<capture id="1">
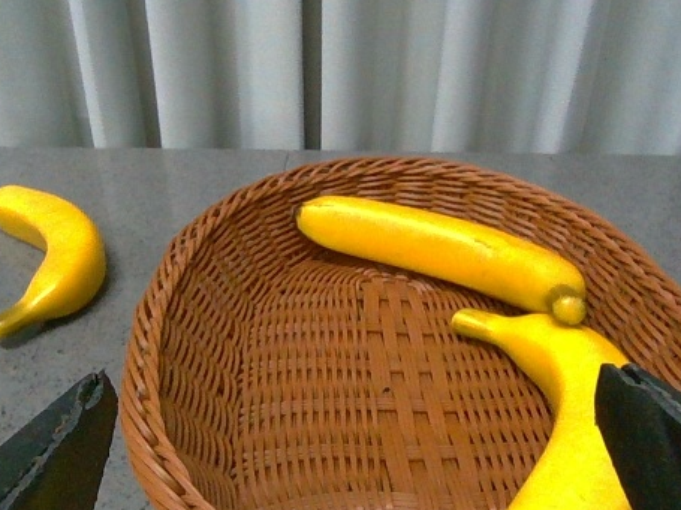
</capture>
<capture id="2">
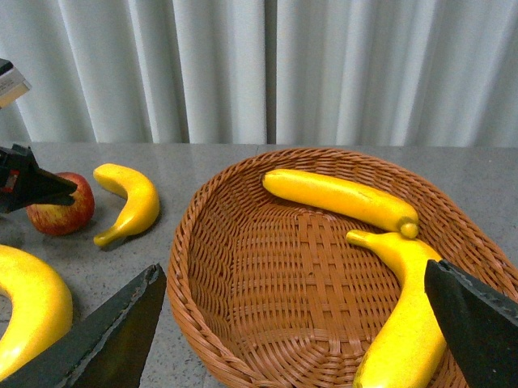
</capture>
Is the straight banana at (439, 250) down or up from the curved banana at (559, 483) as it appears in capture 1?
up
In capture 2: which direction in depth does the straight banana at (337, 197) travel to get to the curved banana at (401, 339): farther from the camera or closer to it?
closer
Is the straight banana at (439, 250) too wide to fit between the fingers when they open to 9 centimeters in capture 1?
no
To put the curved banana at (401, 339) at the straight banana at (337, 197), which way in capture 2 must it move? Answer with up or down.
up
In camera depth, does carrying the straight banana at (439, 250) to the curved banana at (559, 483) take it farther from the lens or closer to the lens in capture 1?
closer
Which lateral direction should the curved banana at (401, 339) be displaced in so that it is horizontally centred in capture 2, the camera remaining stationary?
left
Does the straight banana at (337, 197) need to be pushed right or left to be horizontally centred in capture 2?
left
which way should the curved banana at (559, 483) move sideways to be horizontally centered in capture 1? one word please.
left
